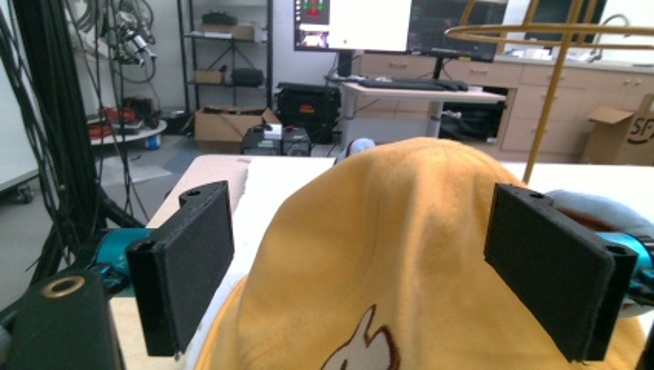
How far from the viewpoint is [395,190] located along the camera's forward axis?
13.2 cm

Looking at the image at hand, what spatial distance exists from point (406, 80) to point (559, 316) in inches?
73.62

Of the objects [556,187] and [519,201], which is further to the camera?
[556,187]

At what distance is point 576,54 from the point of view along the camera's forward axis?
2.775 meters

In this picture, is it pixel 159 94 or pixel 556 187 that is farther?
pixel 159 94

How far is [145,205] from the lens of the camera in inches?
65.32

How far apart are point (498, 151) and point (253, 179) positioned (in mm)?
2880

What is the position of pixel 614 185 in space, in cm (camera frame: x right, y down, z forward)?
(42.3, 0.2, 48.5)

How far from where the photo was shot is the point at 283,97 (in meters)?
2.780

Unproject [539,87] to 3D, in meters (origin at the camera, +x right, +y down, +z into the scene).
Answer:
(1.712, -0.779, 2.657)

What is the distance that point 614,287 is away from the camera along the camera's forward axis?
6.3cm

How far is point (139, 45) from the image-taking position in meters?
2.398

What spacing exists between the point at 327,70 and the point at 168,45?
1.414 m

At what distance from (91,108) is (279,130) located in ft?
5.220

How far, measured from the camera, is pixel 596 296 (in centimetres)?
6.3

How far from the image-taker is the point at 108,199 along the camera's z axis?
1108 millimetres

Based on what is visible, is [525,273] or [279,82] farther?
[279,82]
